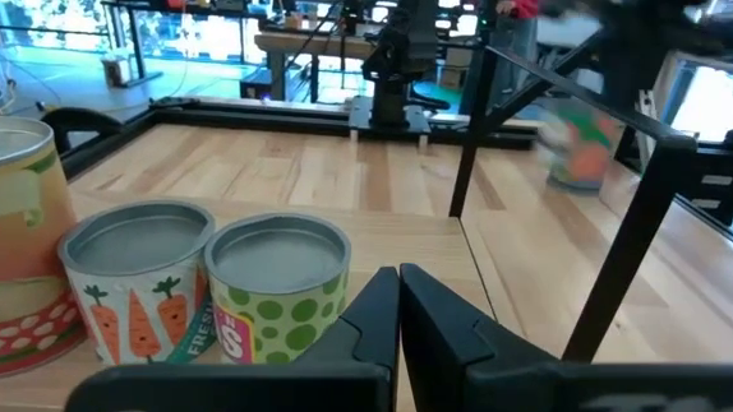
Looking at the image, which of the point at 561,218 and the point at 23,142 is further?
the point at 561,218

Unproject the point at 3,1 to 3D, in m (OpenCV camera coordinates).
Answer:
(-2.998, -1.686, 3.338)

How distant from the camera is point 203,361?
0.197 meters

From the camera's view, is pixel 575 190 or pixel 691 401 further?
pixel 575 190

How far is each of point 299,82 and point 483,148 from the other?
6.583ft

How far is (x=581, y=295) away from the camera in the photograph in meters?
0.343

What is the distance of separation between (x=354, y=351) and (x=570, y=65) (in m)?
0.651

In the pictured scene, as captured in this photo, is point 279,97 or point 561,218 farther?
point 279,97

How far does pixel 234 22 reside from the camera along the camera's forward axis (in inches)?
136.74

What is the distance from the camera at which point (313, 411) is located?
0.036 meters

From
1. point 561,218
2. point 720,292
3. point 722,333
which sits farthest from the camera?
point 561,218

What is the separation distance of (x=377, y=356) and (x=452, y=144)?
622mm

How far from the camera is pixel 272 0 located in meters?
3.355

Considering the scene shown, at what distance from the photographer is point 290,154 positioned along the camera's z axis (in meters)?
0.563

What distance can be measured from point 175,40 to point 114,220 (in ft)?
12.817

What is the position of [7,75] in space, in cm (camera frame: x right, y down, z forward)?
(-290.9, -105.4, 326.1)

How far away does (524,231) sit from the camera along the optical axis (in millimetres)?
429

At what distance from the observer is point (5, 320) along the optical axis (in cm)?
17.2

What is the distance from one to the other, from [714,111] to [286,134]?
3.463 metres

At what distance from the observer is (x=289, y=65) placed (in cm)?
186.5

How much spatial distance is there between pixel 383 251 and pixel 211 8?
11.833 feet

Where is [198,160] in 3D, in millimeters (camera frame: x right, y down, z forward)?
(-214, -58, 522)

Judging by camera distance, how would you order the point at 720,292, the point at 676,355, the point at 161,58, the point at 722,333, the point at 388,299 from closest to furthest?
1. the point at 388,299
2. the point at 676,355
3. the point at 722,333
4. the point at 720,292
5. the point at 161,58
